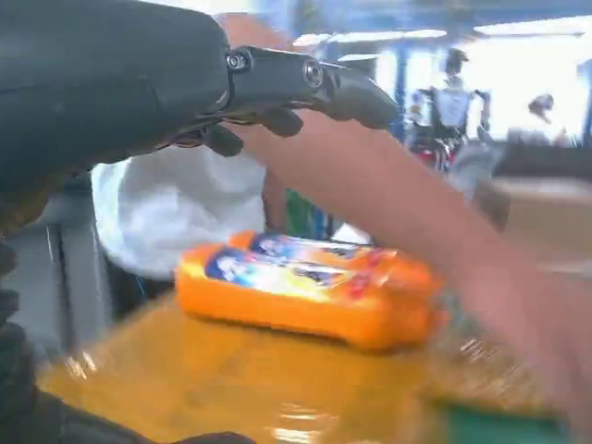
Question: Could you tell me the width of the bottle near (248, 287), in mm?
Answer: 69 millimeters

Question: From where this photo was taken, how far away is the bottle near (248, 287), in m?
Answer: 0.404 meters

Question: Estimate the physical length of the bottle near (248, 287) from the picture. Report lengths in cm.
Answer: 26.9 centimeters

